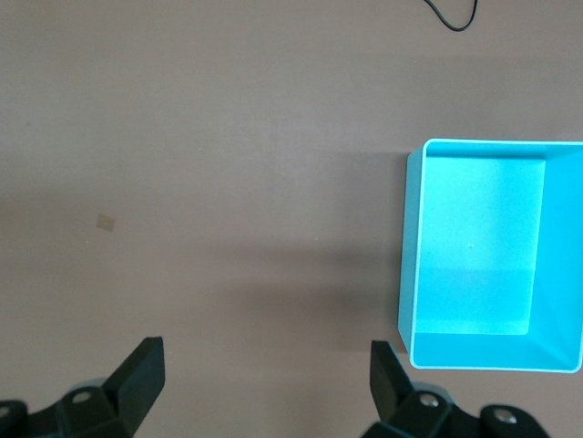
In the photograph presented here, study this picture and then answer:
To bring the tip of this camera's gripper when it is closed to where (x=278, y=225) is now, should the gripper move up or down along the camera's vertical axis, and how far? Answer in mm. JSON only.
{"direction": "up", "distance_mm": 51}

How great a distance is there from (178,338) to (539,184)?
652mm

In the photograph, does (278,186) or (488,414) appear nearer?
(488,414)

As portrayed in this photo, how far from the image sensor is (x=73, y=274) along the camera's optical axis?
0.596m

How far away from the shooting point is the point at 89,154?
574mm

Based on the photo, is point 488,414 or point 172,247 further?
point 172,247

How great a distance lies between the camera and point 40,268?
1.956 feet

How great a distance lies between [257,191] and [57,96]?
1.173 ft

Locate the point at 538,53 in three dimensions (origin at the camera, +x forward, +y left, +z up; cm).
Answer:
(54.4, -38.2, 26.0)

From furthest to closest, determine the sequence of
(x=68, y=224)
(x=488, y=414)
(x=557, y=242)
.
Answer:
(x=68, y=224)
(x=557, y=242)
(x=488, y=414)

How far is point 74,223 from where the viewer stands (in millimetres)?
587

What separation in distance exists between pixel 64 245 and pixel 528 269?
30.64 inches

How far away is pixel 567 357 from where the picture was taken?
0.506 metres

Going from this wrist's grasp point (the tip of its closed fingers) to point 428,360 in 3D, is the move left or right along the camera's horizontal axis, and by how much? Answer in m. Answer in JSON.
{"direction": "right", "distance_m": 0.209}

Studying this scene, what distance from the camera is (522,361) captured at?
1.673 ft

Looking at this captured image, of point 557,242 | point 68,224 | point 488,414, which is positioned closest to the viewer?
point 488,414

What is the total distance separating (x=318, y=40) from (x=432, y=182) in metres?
0.287

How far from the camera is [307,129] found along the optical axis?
0.563 meters

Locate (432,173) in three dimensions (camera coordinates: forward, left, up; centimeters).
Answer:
(56.5, -22.3, 7.5)

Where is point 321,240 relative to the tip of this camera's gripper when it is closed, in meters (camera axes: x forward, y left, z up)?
(0.418, -0.056, 0.027)

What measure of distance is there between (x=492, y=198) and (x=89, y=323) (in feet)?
2.326

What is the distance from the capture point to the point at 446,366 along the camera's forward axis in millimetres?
499

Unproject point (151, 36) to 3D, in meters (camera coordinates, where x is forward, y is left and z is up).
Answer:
(0.553, 0.225, 0.291)

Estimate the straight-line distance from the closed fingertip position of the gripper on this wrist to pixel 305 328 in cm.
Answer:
45.2

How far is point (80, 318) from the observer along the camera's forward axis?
60.4 cm

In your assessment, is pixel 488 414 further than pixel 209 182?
No

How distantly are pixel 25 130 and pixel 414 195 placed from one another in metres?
0.628
